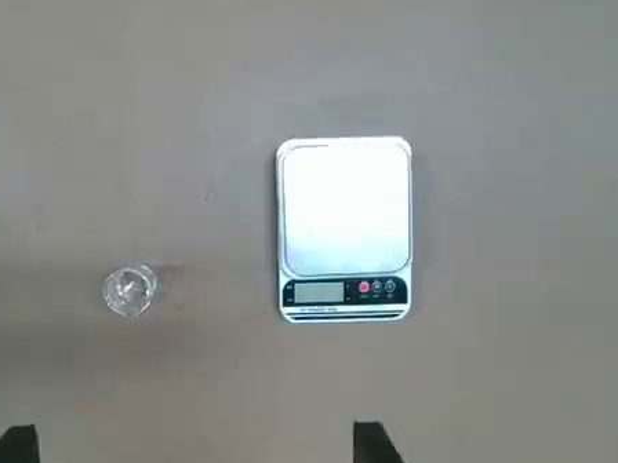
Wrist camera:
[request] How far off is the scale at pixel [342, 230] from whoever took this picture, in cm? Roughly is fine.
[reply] It's about 57 centimeters away.
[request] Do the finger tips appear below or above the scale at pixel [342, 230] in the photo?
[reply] The finger tips appear below the scale at pixel [342, 230] in the photo.
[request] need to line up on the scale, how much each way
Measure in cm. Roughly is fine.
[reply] Roughly 13 centimeters right and 2 centimeters up.
